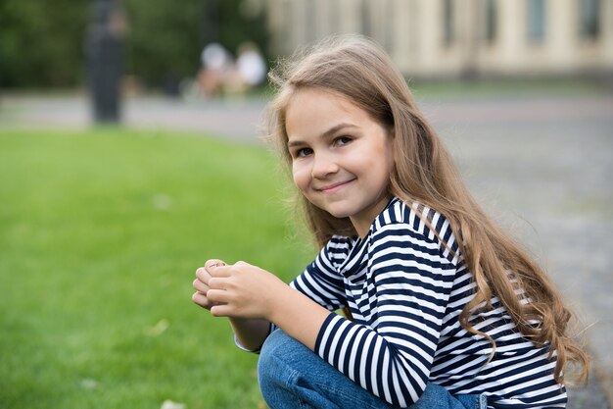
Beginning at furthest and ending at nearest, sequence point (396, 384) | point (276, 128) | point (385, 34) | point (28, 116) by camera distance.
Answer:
point (385, 34), point (28, 116), point (276, 128), point (396, 384)

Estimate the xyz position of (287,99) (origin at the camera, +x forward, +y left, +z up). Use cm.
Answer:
(218, 5, 25)

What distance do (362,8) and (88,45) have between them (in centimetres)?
2808

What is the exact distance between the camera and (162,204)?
21.0 ft

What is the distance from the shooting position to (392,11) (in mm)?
39000

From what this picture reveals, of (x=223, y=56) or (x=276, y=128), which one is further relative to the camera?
(x=223, y=56)

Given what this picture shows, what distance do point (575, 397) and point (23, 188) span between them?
5188 mm

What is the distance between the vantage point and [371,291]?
2096 mm

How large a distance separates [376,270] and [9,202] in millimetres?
5155

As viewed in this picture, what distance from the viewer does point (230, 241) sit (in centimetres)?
523

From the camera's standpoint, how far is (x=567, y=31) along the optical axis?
30844 millimetres

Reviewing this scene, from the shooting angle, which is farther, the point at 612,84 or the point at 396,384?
the point at 612,84

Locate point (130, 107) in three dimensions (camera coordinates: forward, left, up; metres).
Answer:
(23.91, 4.54, 2.51)

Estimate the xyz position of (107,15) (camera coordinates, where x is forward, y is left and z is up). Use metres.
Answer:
(13.77, 2.97, 2.81)

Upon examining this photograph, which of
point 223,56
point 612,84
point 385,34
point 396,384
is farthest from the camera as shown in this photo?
point 385,34

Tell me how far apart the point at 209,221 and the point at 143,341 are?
2.17m

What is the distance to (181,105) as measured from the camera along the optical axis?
2495 cm

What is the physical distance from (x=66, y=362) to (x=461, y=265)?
6.22 ft

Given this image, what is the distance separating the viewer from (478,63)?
32.9m

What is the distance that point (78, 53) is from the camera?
150 feet

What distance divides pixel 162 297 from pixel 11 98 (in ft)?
93.5

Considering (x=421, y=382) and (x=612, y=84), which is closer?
(x=421, y=382)

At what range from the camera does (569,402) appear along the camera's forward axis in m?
2.92
